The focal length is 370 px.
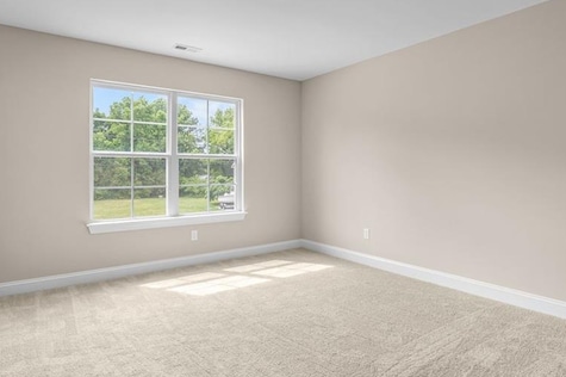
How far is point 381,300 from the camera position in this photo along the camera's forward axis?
3460 mm

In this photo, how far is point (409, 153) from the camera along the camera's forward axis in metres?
4.23

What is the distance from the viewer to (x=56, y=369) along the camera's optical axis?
2.14 metres

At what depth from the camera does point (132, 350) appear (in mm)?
2412

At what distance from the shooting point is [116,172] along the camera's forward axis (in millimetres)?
4102

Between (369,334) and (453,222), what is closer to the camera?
(369,334)

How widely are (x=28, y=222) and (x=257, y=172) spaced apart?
9.22 feet

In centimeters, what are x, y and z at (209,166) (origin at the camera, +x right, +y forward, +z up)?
(-99, 487, 29)

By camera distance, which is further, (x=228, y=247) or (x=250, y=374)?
(x=228, y=247)

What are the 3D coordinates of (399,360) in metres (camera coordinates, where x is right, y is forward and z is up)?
(0.73, 2.34, -1.08)

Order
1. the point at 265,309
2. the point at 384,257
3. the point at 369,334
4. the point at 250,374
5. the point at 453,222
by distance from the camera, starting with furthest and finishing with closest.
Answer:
the point at 384,257 → the point at 453,222 → the point at 265,309 → the point at 369,334 → the point at 250,374

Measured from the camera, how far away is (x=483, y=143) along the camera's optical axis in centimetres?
360

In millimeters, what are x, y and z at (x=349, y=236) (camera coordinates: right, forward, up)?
(880, 4957, -642)

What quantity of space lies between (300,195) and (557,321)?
3.42 meters

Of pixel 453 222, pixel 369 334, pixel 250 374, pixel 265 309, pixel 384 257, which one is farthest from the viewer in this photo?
pixel 384 257

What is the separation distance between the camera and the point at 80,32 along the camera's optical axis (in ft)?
11.8

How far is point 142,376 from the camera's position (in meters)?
2.09

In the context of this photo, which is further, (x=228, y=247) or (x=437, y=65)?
(x=228, y=247)

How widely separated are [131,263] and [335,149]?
2.98 m

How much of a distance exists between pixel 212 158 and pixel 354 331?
2.95 meters

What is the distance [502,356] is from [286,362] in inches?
54.8

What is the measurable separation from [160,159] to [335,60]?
249 cm

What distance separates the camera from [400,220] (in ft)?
14.2
